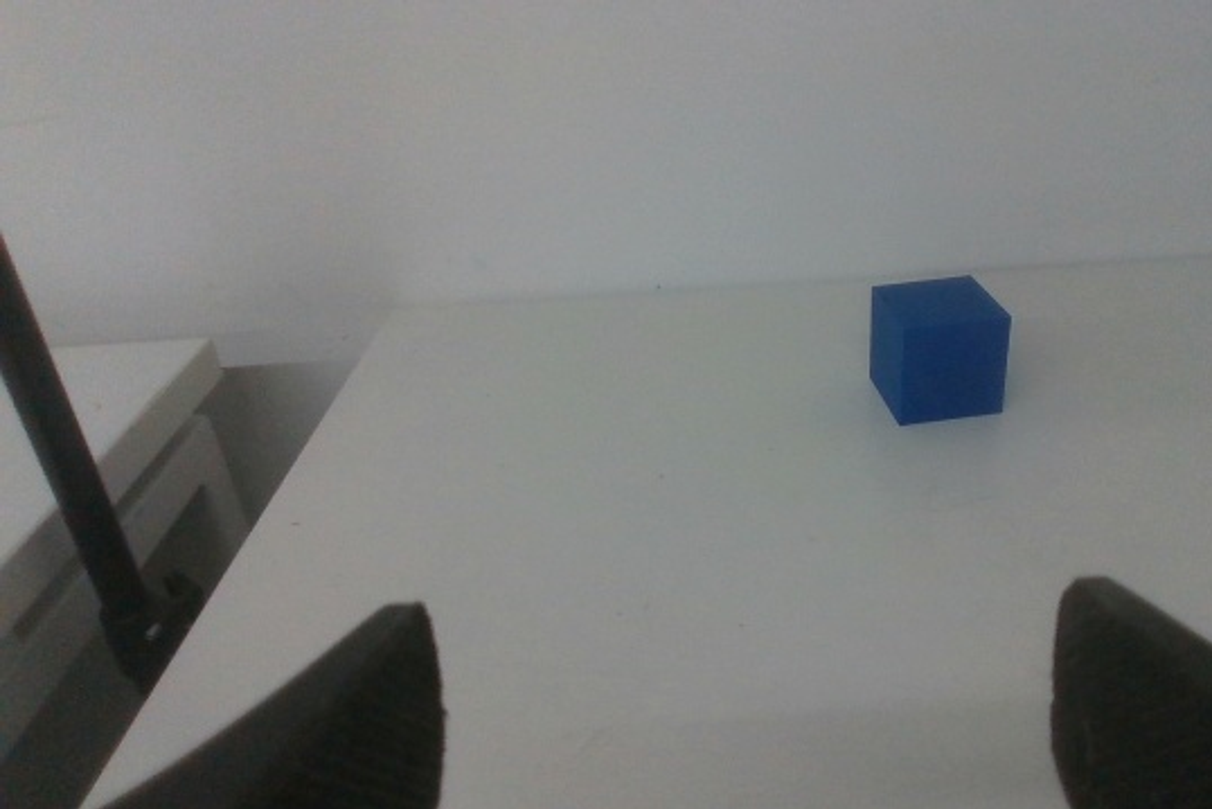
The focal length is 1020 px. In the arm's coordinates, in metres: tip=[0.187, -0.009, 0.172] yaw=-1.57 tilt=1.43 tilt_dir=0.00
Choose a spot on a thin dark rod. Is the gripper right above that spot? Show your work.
Thin dark rod: at (82, 508)
Spot straight below the gripper: below the picture
Offset right in the picture ≈ -0.293 m
Offset up in the picture ≈ 0.287 m
Picture right, in the arm's axes = (cos(yaw), sin(yaw)) = (cos(-1.57), sin(-1.57)) = (0.001, -1.000)
Picture up, in the arm's axes = (-sin(yaw), cos(yaw)) = (1.000, 0.001)
Move = offset right × picture right + offset up × picture up = -0.293 × (0.001, -1.000) + 0.287 × (1.000, 0.001) = (0.287, 0.293) m
New position = tip + move = (0.187, -0.009) + (0.287, 0.293) = (0.474, 0.284) m
Length of the move = √(0.287² + 0.293²) = 0.410 m
Lined up (within 0.02 m)? 0.410 ≥ 0.02, so no
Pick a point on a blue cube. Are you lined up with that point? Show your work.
Blue cube: at (940, 350)
Spot straight below the gripper: below the picture
Offset right in the picture ≈ 0.092 m
Offset up in the picture ≈ 0.329 m
Picture right, in the arm's axes = (cos(yaw), sin(yaw)) = (cos(-1.57), sin(-1.57)) = (0.001, -1.000)
Picture up, in the arm's axes = (-sin(yaw), cos(yaw)) = (1.000, 0.001)
Move = offset right × picture right + offset up × picture up = 0.092 × (0.001, -1.000) + 0.329 × (1.000, 0.001) = (0.329, -0.092) m
New position = tip + move = (0.187, -0.009) + (0.329, -0.092) = (0.516, -0.101) m
Length of the move = √(0.329² + (-0.092)²) = 0.342 m
Lined up (within 0.02 m)? 0.342 ≥ 0.02, so no
